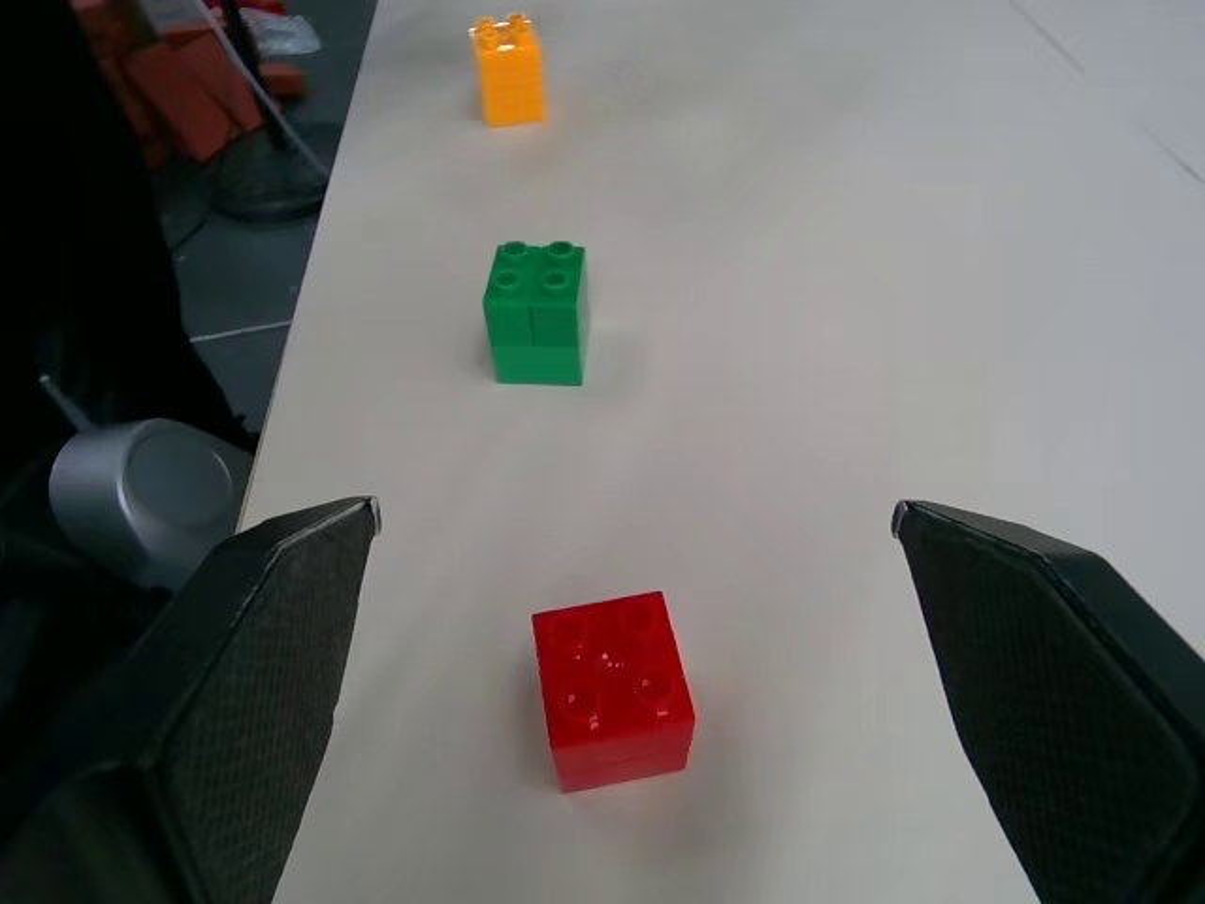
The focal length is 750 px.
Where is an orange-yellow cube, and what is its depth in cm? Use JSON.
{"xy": [507, 70], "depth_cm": 34.9}
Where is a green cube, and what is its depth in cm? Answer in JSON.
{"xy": [533, 313], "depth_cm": 23.4}
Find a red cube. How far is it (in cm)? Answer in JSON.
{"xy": [610, 690], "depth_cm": 15.6}
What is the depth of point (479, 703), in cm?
19.0
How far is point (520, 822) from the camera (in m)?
0.173
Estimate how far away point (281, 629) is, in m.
0.071
